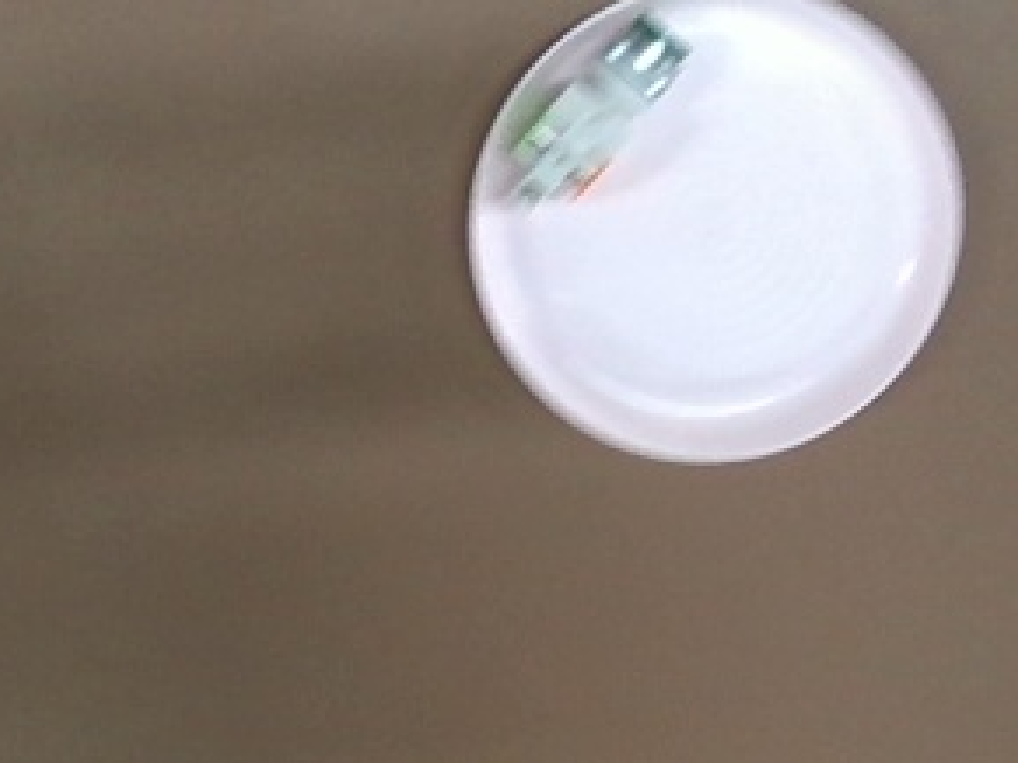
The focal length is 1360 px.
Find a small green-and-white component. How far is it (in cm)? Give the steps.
Position in the image: (582, 127)
Edges: (521, 199), (667, 29)
Apparent span = sqrt((667 - 521)**2 + (199 - 29)**2) = 224 px
Physical span ~ 8.1 cm
Depth = focal length * physical span / apparent span = 1360 * 8.1 / 224 = 49.2 cm
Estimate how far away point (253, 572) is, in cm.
57.2
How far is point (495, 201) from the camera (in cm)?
51.6
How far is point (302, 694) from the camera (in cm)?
58.7
